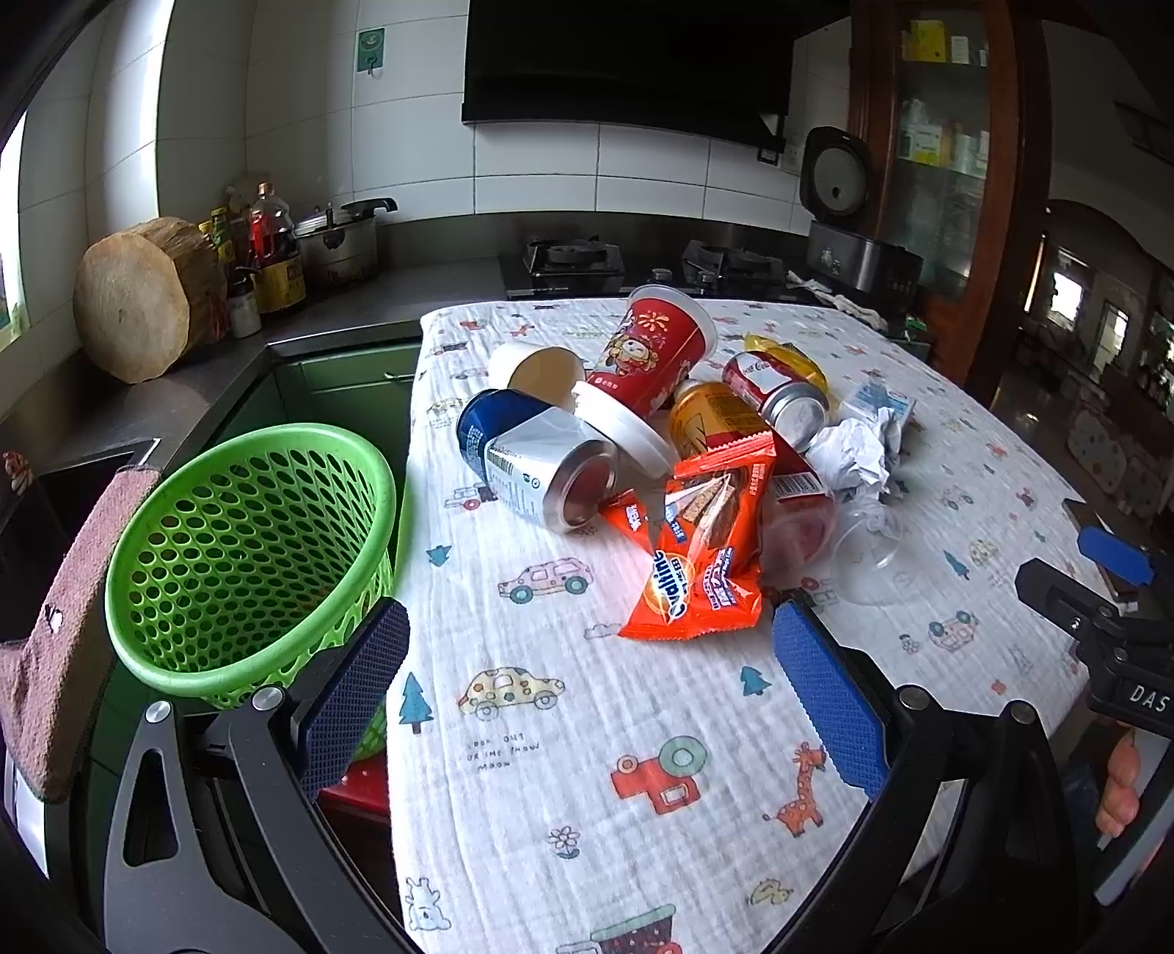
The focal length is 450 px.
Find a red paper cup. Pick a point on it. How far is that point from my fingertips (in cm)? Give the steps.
Where the fingertips would meet: pixel (590, 592), depth ≈ 13.1 cm
Red paper cup: pixel (650, 360), depth ≈ 34.3 cm
Ahead = object depth − fingertip depth = 34.3 − 13.1 = 21.2 cm
Right of the fingertips ≈ 4.6 cm
Down from the fingertips ≈ -12.3 cm
Straight-line distance = √(ahead² + right² + down²) = √(21.2² + 4.6² + (-12.3)²) = 24.9 cm
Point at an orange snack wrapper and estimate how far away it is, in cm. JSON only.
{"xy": [698, 565], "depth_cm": 20.5}
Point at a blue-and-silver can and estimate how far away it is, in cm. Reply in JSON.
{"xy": [535, 470], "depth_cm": 25.6}
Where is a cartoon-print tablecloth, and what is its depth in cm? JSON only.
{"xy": [557, 734], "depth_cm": 18.3}
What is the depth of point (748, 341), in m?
0.446
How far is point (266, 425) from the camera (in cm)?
62.2
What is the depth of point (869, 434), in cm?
27.2
